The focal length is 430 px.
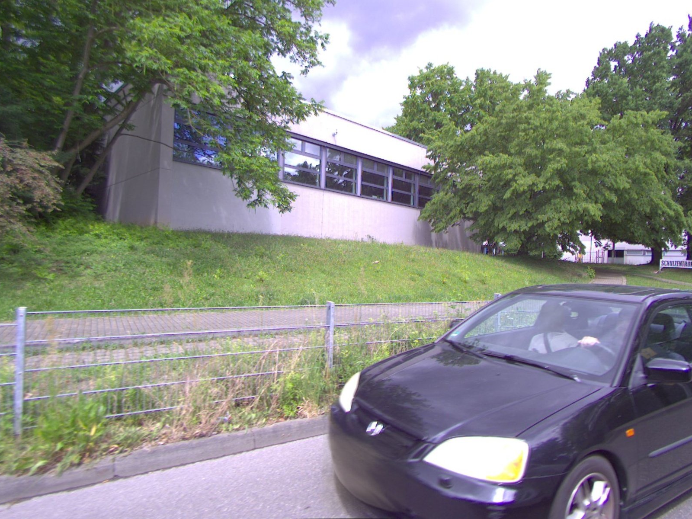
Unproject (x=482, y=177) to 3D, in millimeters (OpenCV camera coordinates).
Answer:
(8483, -4873, 26435)

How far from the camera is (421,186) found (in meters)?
38.3

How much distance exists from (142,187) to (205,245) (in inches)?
334

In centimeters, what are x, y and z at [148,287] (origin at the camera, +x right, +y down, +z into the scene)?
(-469, 64, 1014)

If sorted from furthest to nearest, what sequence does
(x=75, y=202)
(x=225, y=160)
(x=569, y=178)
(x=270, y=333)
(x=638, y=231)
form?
(x=638, y=231) → (x=569, y=178) → (x=75, y=202) → (x=225, y=160) → (x=270, y=333)

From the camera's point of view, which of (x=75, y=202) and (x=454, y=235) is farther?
(x=454, y=235)

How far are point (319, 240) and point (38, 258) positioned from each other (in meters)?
10.1

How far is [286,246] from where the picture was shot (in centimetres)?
1571

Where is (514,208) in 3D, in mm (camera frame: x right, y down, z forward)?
(9267, -2695, 23357)

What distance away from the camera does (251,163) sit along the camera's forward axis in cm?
1274

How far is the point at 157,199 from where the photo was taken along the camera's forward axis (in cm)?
1894

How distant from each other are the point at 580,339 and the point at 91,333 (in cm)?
666

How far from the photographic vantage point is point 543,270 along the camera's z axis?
2263cm

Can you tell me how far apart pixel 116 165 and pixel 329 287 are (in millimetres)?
16934

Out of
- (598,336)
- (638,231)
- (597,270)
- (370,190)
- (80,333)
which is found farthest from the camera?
(370,190)

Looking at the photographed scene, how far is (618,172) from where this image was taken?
21.6m

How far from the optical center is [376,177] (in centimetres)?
3338

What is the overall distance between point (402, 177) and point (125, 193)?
59.0 ft

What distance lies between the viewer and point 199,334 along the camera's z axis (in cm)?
721

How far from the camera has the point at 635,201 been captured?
954 inches

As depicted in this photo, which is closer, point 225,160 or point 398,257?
point 225,160

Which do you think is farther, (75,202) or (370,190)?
(370,190)

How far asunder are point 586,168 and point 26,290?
2489 cm
